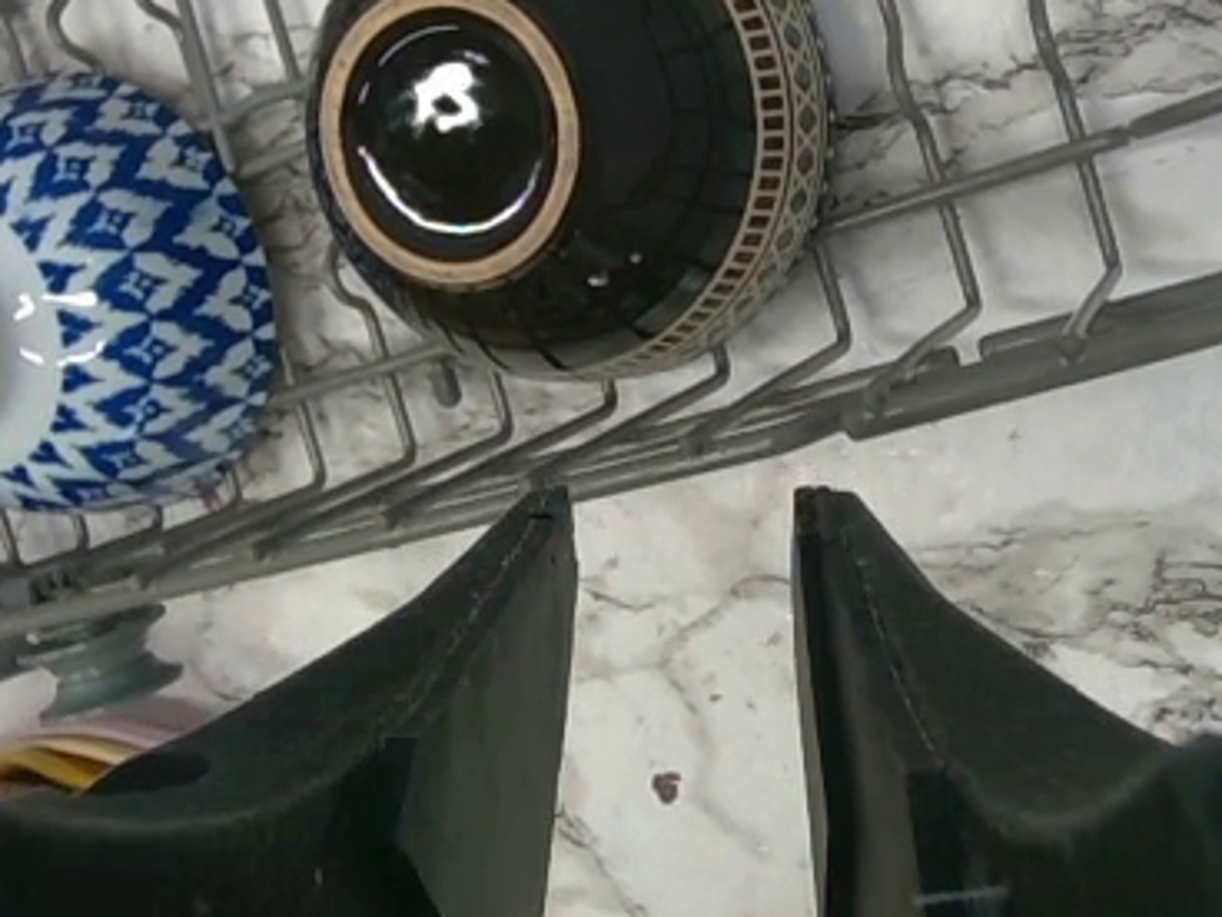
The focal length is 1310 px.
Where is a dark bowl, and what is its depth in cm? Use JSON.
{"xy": [572, 88], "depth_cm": 22.4}
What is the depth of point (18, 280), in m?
0.292
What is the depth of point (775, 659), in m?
0.316
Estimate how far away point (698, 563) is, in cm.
31.7
